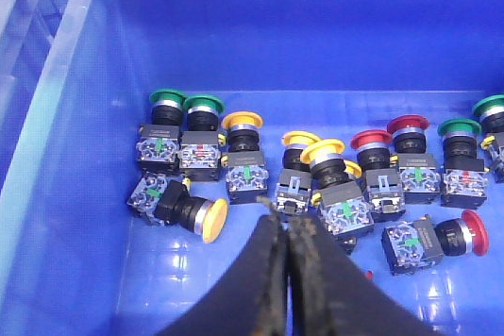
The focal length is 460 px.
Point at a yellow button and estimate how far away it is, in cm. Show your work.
Position in the image: (216, 214)
Edges: (205, 243), (223, 199)
Span in pixels = sqrt((223 - 205)**2 + (243 - 199)**2) = 48 px
Physical span ~ 3.7 cm
Depth = focal length * physical span / span in pixels = 460 * 3.7 / 48 = 35.5 cm
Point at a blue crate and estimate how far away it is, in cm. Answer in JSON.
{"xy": [334, 40], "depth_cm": 41.9}
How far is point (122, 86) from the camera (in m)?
0.380
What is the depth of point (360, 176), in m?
0.408
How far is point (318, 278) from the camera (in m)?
0.082
